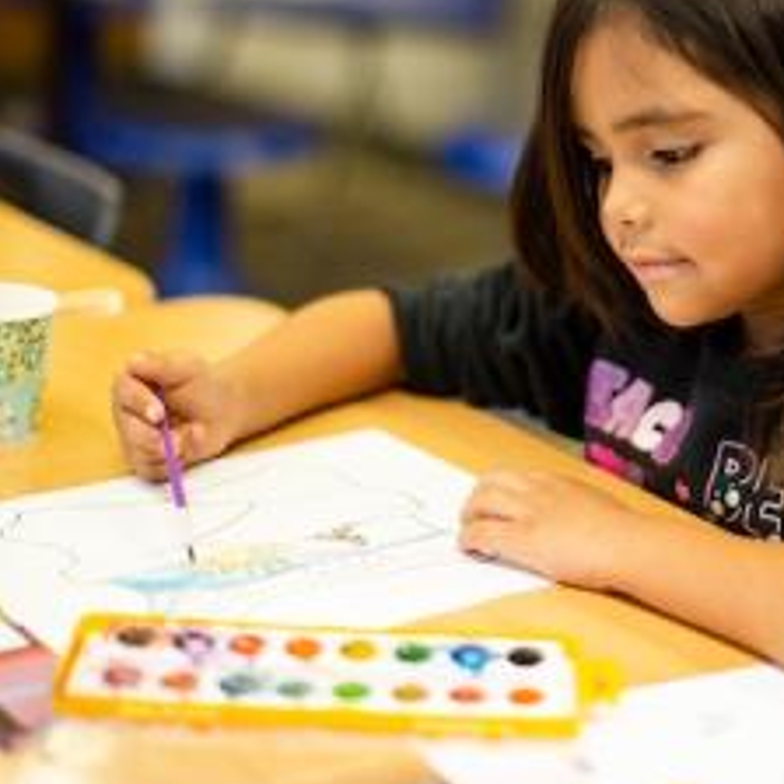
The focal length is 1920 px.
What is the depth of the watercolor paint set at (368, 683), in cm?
98.0
